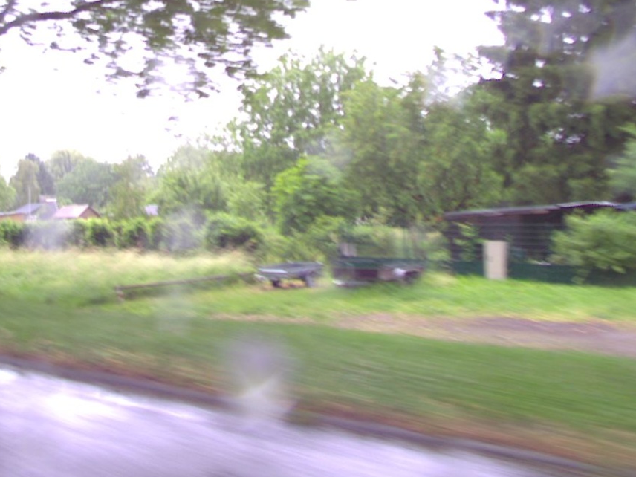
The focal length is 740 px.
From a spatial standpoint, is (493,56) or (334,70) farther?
(334,70)

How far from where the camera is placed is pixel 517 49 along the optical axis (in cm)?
3670

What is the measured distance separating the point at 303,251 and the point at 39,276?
10.9 m

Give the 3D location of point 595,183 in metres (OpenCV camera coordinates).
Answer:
(11.02, -2.21, 32.66)

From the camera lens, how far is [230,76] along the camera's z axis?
17692 millimetres

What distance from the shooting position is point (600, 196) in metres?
32.9

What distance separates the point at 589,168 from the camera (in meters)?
33.7

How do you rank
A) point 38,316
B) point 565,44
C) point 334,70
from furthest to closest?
1. point 334,70
2. point 565,44
3. point 38,316

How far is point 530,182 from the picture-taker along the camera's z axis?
32263 millimetres

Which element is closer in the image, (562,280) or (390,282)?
(390,282)

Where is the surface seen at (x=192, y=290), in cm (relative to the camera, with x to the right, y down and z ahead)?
(-395, 162, 2311)

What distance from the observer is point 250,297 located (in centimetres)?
2180

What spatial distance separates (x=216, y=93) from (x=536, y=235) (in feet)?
47.6

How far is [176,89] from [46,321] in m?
7.34

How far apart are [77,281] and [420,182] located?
67.8 ft

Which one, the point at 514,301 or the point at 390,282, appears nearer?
the point at 514,301

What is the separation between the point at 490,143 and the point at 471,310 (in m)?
18.7

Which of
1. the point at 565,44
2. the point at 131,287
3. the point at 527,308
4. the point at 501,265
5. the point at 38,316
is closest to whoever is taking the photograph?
the point at 38,316

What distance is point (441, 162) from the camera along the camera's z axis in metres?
34.6

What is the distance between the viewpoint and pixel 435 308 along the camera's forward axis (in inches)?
741

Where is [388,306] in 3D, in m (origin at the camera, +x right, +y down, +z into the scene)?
(1.70, 1.68, 19.60)

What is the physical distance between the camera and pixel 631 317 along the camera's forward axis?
17.7 metres

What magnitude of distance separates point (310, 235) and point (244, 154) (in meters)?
32.4
